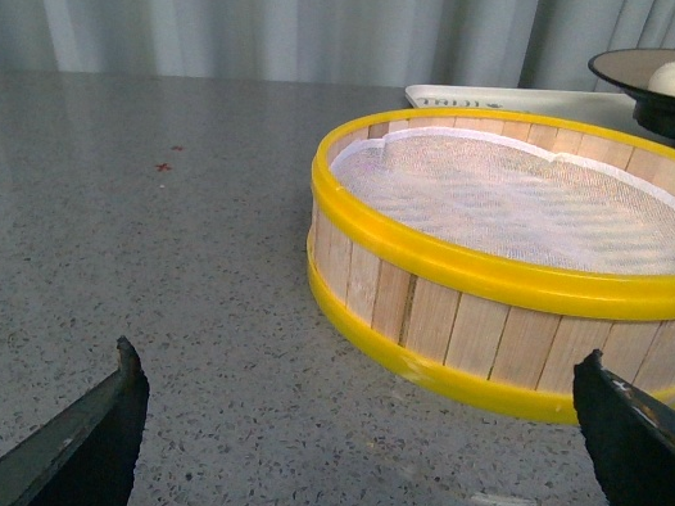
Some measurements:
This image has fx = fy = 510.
Query: How far from the camera would you say the grey speckled table at pixel (94, 213) is?
[1] 63.7 cm
[2] 33.6 cm
Result: [2] 33.6 cm
Query: Along the viewing direction, how far away is the spot at (55, 405)?
[1] 41.6 cm
[2] 9.0 cm
[3] 19.3 cm
[4] 4.2 cm
Result: [3] 19.3 cm
Query: Please tell me the depth of the steamer basket at pixel (503, 290) as seen from the camera.
[1] 18.2 cm
[2] 10.0 cm
Result: [1] 18.2 cm
Query: Which lies at the greater depth: the spot at (565, 27) or the spot at (399, 452)?
[1] the spot at (399, 452)
[2] the spot at (565, 27)
Result: [2] the spot at (565, 27)
Query: Please report the distance between the lens and the spot at (451, 402).
[1] 21.4 cm
[2] 6.3 cm
[3] 39.4 cm
[4] 11.6 cm
Result: [1] 21.4 cm
Query: Is it the spot at (211, 320) or the spot at (462, 134) that's closer to the camera?
[1] the spot at (211, 320)
[2] the spot at (462, 134)
Result: [1] the spot at (211, 320)
